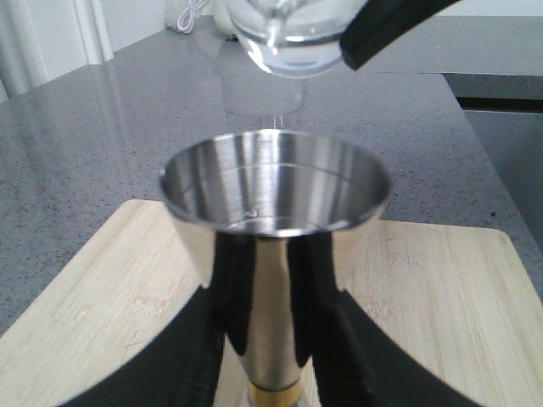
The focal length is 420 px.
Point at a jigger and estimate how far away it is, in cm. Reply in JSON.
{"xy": [274, 208], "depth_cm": 10.9}
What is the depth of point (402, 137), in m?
0.464
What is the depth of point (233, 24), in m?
0.135
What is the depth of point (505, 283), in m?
0.240
